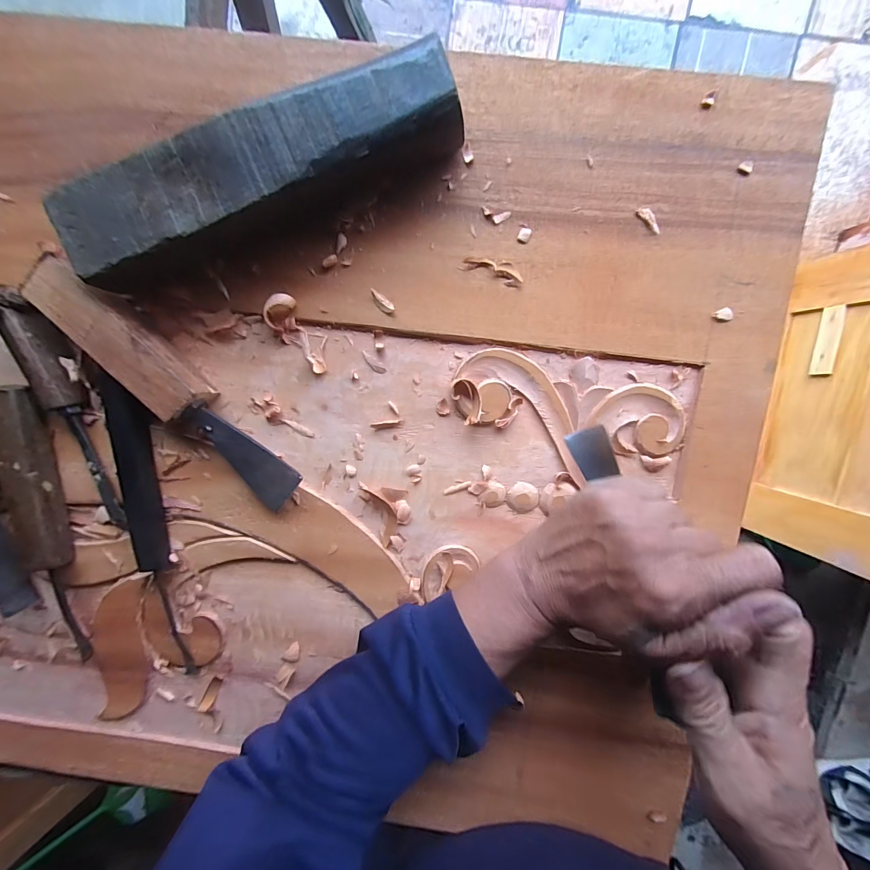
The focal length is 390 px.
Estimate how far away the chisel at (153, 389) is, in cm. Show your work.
Endpoints: (35, 266), (293, 496)
True size ≈ 24.6 cm
Size in the image = √((293 - 35)² + (496 - 266)²) = 346 px
Depth = focal length · true size / size in the image = 390 · 24.6 / 346 = 27.7 cm
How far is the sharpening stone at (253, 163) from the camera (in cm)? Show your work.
Endpoints: (67, 252), (456, 84)
True size ≈ 27.2 cm
Size in the image = √((456 - 67)² + (252 - 84)²) = 424 px
Depth = focal length · true size / size in the image = 390 · 27.2 / 424 = 25.0 cm
